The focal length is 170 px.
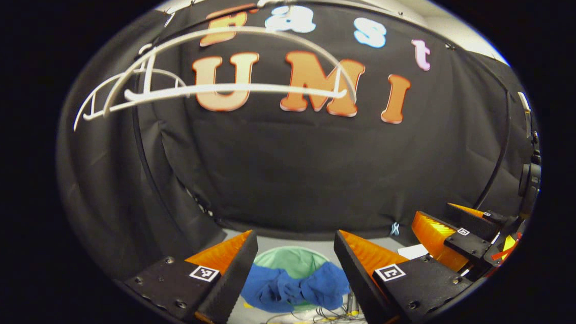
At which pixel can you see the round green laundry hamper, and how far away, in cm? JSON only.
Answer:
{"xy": [290, 257], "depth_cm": 56.5}

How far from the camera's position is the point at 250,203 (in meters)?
0.79

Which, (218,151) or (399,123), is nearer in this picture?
(399,123)

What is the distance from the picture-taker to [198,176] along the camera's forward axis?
0.76m

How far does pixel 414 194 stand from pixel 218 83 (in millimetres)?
1162

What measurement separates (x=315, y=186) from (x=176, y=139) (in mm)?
713

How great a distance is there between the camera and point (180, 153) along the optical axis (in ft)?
2.20

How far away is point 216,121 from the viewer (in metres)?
0.62

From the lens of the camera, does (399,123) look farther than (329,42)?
Yes

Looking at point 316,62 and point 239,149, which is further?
point 239,149

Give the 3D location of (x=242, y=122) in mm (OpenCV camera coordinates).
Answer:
(-185, -178, 618)

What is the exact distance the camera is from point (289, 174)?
69.5 centimetres

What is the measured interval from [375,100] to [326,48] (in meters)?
0.30

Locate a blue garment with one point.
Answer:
[294, 288]

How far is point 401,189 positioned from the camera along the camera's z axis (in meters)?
0.70

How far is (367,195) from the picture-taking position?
72.4 centimetres

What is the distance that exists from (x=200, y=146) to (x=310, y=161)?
51.4 centimetres

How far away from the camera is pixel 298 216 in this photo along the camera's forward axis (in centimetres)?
80.5

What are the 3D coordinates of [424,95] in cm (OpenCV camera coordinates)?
(60.8, -34.4, 47.5)
